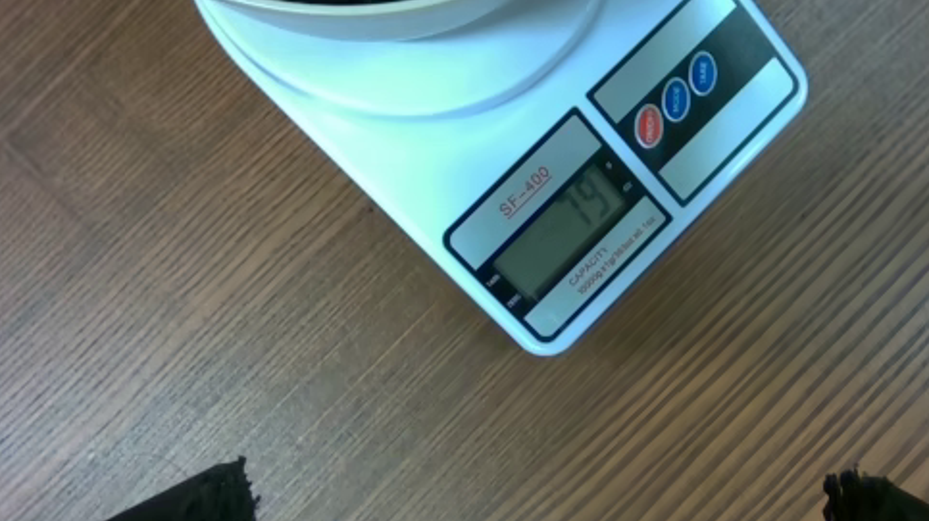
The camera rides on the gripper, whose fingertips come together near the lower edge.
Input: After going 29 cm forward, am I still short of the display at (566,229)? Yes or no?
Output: No.
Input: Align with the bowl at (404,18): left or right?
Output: left
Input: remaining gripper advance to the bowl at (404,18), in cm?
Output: 8.1
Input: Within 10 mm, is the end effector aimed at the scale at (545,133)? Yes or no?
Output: No.
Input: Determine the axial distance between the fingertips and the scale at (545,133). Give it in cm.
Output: 15.1
